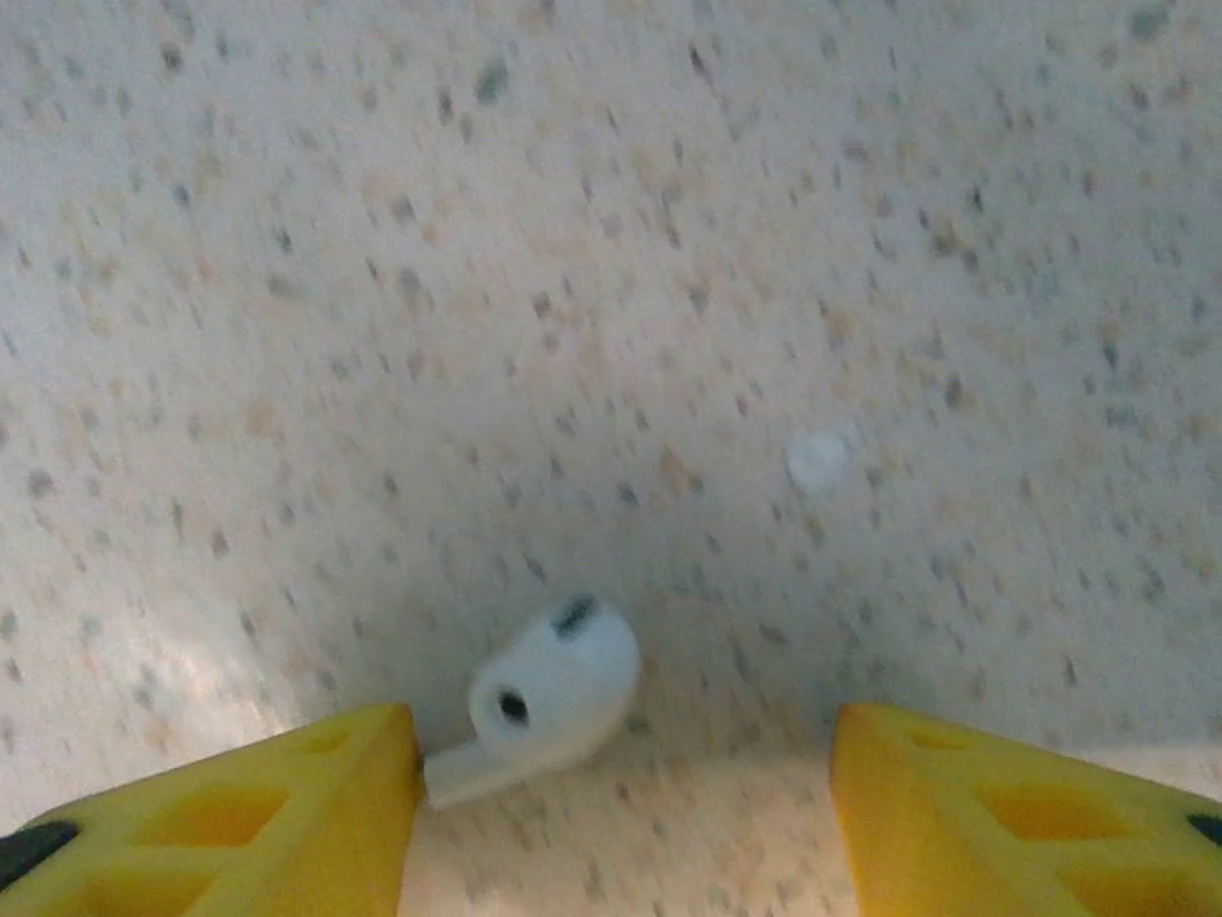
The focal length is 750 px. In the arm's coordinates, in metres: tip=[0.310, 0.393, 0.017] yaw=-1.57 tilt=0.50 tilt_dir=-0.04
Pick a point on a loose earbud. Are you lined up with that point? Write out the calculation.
Loose earbud: at (545, 692)
Going straight down, the gripper lands at: (624, 737)
Error right in the image ≈ -0.009 m
Error up in the image ≈ 0.009 m
Image right, in the arm's axes = (cos(yaw), sin(yaw)) = (cos(-1.57), sin(-1.57)) = (0.001, -1.000)
Image up, in the arm's axes = (-sin(yaw), cos(yaw)) = (1.000, 0.001)
Move = error right × image right + error up × image up = -0.009 × (0.001, -1.000) + 0.009 × (1.000, 0.001) = (0.009, 0.009) m
Goal = tip + move = (0.310, 0.393) + (0.009, 0.009) = (0.319, 0.402) m
Distance to move = √(0.009² + 0.009²) = 0.013 m
Lined up (within 0.02 m)? 0.013 < 0.02, so yes
